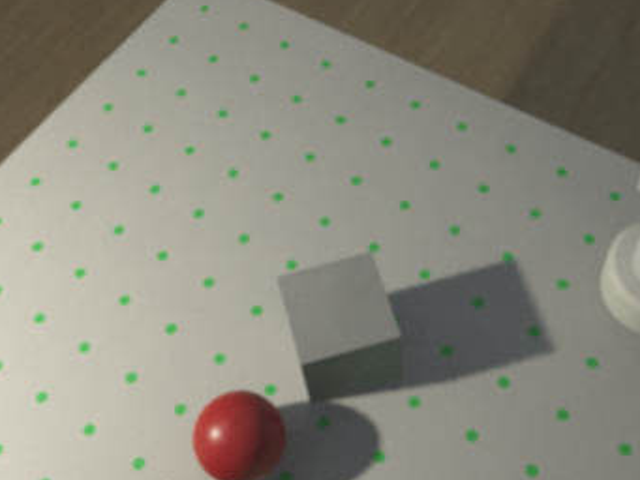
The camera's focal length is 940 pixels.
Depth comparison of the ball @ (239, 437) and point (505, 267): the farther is point (505, 267).
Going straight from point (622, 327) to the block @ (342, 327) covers 19 centimeters.
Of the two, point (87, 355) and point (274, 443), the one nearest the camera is point (274, 443).
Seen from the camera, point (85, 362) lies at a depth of 65 centimeters.
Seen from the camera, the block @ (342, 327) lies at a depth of 57 centimeters.
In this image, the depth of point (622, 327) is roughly 62 centimeters.
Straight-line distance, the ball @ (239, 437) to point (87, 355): 15 centimeters.
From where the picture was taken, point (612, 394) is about 60 centimeters away.
